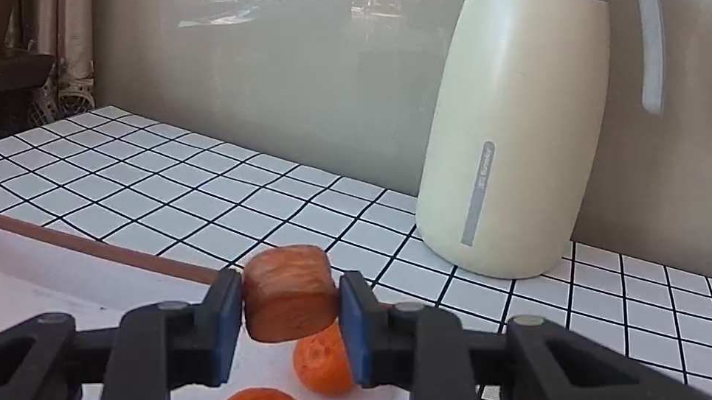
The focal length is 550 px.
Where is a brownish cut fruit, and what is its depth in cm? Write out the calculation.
Pixel: (289, 292)
Endpoints: (283, 247), (296, 339)
Size in pixels = √((296 − 283)² + (339 − 247)²) = 93 px
Actual size ≈ 2.5 cm
Distance from the camera = focal length × actual size / size in pixels = 550 × 2.5 / 93 = 14.8 cm
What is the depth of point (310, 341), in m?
0.27
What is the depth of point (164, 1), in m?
0.65
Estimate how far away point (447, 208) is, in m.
0.39
